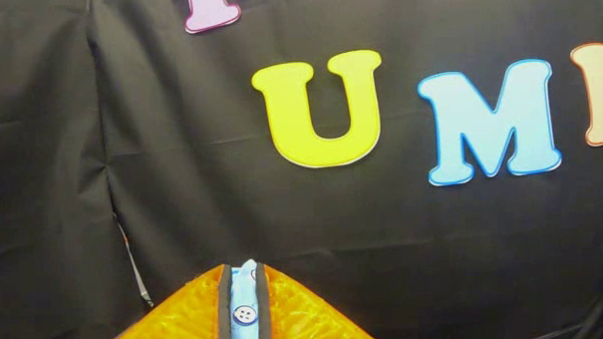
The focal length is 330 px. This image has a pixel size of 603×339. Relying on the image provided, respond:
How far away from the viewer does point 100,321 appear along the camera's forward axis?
73.8 cm

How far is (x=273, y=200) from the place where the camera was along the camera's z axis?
2.833 feet

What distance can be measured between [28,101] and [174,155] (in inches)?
17.77

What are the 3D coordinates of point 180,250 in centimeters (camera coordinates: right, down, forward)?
(-33.2, 27.2, 85.8)

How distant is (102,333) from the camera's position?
0.735 m

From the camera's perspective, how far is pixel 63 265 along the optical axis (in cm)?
67.7

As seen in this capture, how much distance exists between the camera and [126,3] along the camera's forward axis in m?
0.755

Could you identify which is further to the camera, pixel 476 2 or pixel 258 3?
pixel 258 3

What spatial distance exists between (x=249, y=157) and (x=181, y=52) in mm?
377

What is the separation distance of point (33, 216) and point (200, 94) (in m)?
0.597

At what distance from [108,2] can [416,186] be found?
3.589ft

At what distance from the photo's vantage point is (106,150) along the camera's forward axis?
2.619 ft

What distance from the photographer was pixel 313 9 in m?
0.756

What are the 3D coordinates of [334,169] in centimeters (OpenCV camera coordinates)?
(8.5, 0.0, 84.0)

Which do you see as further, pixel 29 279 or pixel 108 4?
pixel 108 4

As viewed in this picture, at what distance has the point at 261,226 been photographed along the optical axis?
2.880 ft

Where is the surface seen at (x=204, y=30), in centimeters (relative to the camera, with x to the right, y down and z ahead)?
(-25.5, -43.3, 78.5)

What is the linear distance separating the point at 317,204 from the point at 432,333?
2.021 feet

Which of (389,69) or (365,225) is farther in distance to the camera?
(365,225)

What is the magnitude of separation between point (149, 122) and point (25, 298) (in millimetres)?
680

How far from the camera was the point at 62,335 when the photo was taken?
630mm
